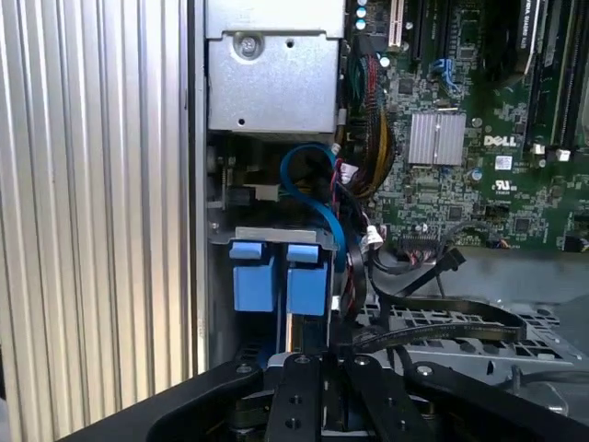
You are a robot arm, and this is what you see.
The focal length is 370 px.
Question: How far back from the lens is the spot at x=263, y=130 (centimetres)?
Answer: Maybe 17.8 centimetres.

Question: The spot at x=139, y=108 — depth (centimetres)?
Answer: Estimated at 34.8 centimetres.

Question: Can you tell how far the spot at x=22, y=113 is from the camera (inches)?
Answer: It's about 14.2 inches away.

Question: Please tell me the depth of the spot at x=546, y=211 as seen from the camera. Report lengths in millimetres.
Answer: Close to 309 millimetres.

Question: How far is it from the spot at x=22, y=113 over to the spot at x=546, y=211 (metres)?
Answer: Roughly 0.502 metres in a straight line.

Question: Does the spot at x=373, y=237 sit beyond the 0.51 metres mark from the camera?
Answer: Nope

